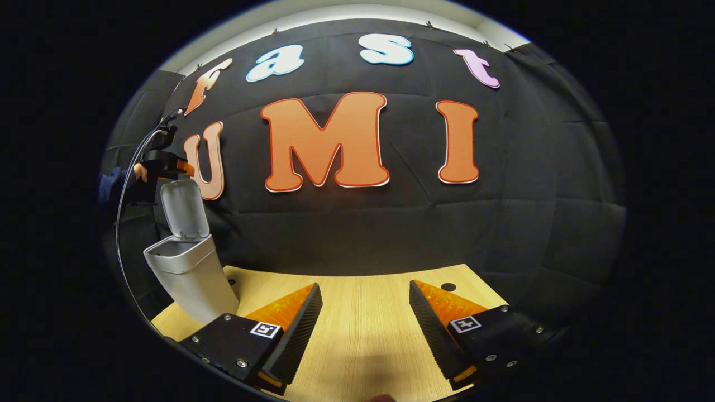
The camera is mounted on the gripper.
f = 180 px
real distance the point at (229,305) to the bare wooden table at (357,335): 391 mm
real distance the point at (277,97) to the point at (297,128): 156 mm
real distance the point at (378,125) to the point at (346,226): 360 mm
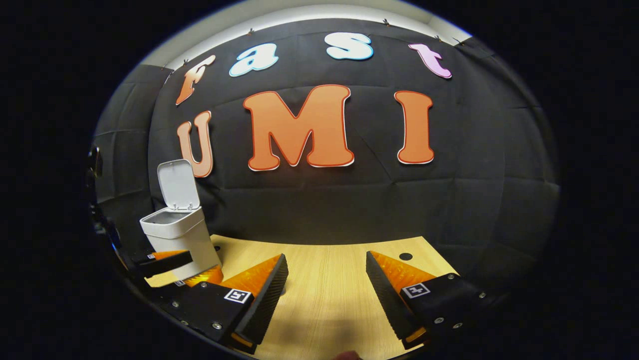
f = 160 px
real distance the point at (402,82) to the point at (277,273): 701 mm
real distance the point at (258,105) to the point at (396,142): 504 mm
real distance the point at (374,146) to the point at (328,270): 527 mm
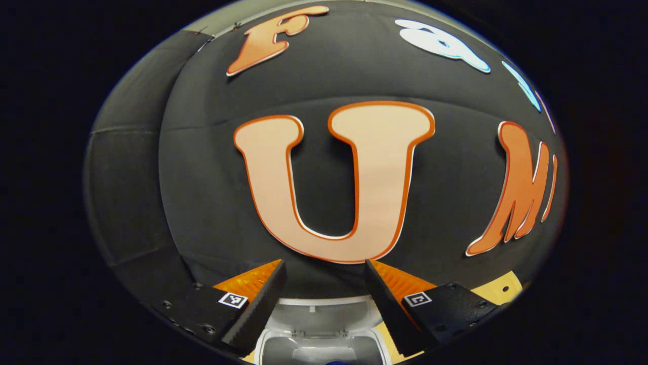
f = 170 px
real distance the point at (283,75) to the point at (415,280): 408 mm
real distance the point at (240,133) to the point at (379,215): 304 mm
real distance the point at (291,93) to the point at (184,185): 377 mm
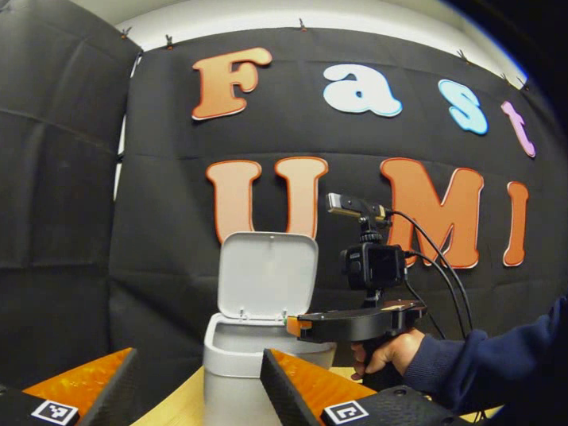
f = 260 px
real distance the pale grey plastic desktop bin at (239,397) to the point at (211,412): 77 mm
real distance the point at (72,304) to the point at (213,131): 759 mm
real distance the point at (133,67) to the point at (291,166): 823 mm
